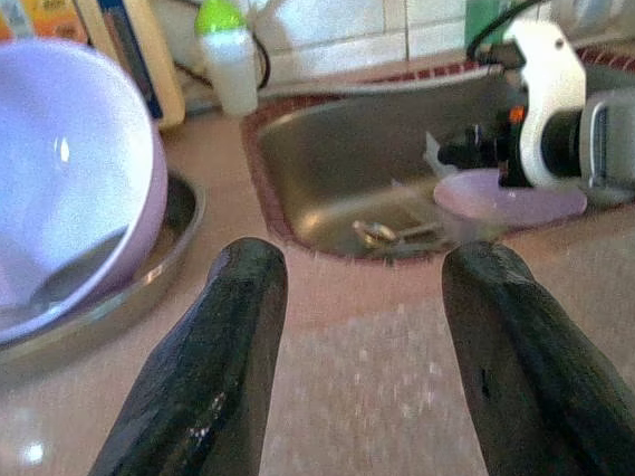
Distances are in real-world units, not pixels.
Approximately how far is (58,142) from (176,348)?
0.763 ft

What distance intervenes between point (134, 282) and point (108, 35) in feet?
0.81

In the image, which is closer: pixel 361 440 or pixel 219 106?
pixel 361 440

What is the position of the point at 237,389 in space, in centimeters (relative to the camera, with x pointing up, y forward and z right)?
(-2.1, 6.2, -1.1)

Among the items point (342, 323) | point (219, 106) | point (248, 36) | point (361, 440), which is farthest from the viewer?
point (219, 106)

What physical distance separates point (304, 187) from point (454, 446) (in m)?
0.39

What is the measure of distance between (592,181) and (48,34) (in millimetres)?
379

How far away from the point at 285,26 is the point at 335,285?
41.7 cm

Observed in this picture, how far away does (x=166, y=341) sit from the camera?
2.76 inches

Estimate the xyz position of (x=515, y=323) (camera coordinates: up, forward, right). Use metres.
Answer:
(-0.014, 0.070, 0.031)

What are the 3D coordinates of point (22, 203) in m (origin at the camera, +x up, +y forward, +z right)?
(0.019, 0.247, -0.161)

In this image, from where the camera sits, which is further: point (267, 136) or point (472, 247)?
point (267, 136)

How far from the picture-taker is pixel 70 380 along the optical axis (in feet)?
0.62

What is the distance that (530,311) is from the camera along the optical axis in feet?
0.23

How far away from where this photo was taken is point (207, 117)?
46.6 centimetres

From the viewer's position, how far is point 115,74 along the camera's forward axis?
21.7 centimetres

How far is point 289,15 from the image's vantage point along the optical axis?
52.3cm

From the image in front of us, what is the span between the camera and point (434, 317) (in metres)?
0.19

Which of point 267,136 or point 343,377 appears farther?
point 267,136

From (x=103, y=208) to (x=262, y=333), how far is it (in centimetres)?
21.1

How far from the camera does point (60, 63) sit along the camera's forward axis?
0.751 feet

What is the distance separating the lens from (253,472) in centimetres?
7.3

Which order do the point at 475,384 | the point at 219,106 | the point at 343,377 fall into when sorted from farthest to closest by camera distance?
the point at 219,106, the point at 343,377, the point at 475,384
